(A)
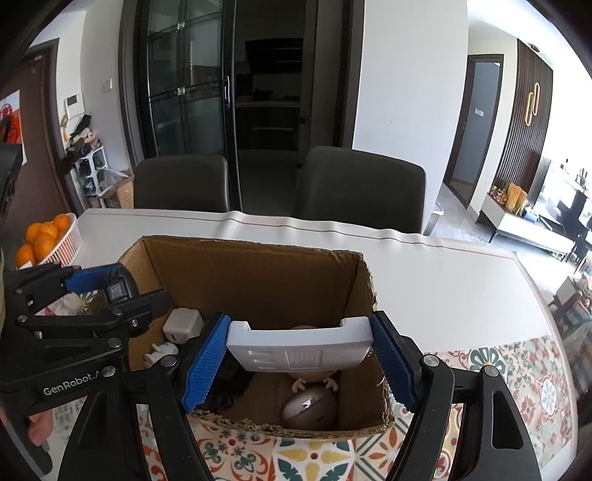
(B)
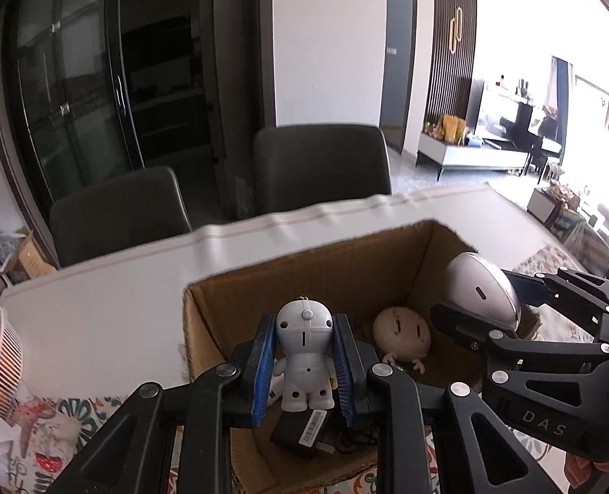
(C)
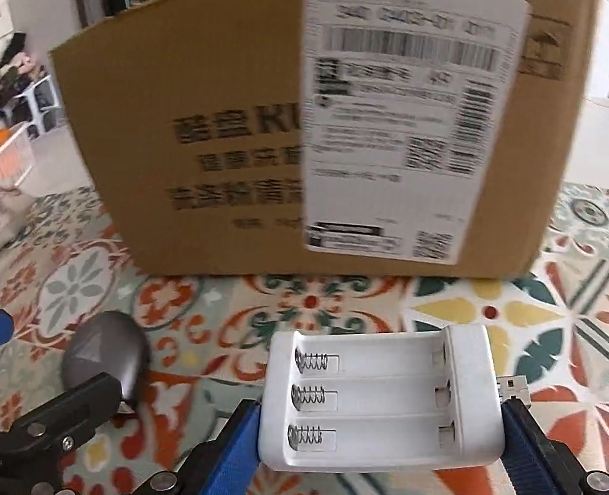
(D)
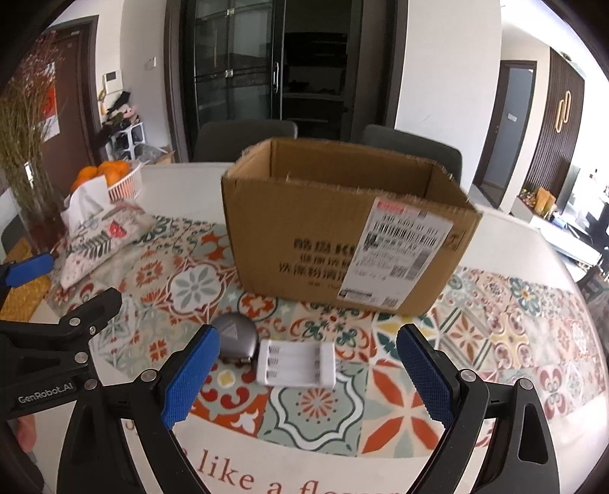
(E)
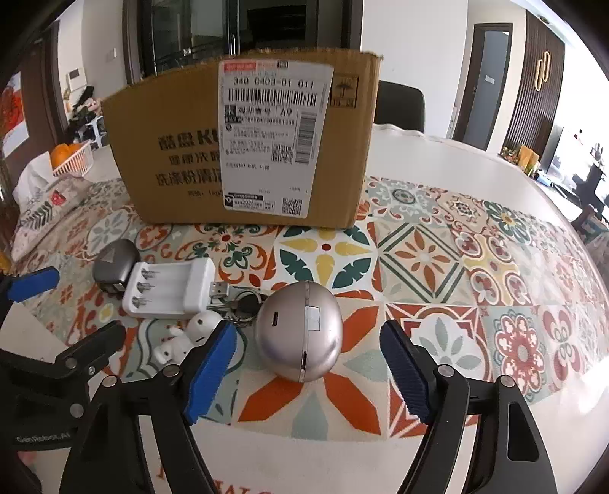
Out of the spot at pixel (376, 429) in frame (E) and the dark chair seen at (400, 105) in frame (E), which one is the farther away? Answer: the dark chair seen at (400, 105) in frame (E)
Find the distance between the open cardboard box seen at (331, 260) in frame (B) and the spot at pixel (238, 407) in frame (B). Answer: 15.5 cm
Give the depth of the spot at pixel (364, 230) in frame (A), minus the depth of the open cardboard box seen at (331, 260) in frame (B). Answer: 28.3 cm
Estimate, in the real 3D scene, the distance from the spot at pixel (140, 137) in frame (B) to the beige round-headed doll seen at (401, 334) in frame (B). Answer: 334.5 cm
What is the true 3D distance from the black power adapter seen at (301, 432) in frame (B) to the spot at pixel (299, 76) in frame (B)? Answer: 132.0 cm
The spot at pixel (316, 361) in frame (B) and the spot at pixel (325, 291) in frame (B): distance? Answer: 12.7 cm
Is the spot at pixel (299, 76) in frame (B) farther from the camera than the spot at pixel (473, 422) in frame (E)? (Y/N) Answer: Y
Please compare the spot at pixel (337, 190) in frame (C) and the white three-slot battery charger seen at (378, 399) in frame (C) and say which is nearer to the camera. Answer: the white three-slot battery charger seen at (378, 399) in frame (C)
